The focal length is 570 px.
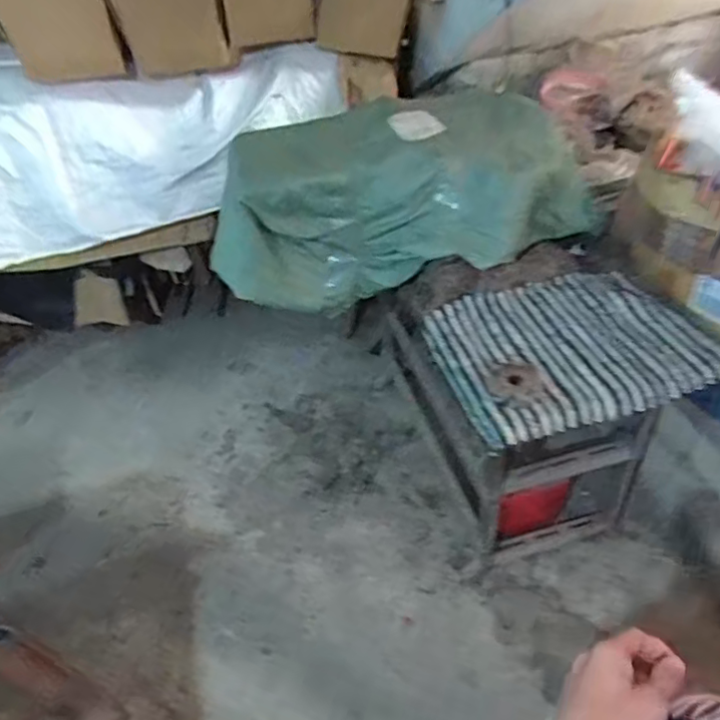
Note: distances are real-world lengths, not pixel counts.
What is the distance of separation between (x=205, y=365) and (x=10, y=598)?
3.196 ft

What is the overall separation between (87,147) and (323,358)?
3.460 ft

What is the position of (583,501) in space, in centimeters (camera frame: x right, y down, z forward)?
(65.6, 41.7, 168.7)

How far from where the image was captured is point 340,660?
1431mm

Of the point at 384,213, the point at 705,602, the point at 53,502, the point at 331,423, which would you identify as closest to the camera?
the point at 384,213

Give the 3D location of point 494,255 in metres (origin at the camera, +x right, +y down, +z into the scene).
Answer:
(0.271, -0.211, 1.155)

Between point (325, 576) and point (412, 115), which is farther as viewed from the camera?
point (325, 576)

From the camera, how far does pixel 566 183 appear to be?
49.50 inches

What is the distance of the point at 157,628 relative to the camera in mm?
1567

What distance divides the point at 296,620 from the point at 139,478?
69.2 centimetres

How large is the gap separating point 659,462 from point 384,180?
106.3cm

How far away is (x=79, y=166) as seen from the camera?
1.589 meters

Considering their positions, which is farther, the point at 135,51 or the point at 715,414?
the point at 135,51

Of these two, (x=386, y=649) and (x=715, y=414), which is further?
(x=386, y=649)

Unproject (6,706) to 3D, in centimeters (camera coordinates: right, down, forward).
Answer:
(-76.1, 74.5, 123.5)

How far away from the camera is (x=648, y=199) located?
42.11 inches

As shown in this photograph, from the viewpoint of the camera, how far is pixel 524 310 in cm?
116.7

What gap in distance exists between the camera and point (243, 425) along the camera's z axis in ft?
6.608

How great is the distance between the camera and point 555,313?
1166 mm

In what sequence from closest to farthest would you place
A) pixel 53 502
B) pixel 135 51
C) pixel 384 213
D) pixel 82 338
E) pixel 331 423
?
pixel 384 213, pixel 135 51, pixel 53 502, pixel 331 423, pixel 82 338

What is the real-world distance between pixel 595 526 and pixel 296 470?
0.897m

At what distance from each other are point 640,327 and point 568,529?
697 millimetres

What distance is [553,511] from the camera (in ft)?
5.575
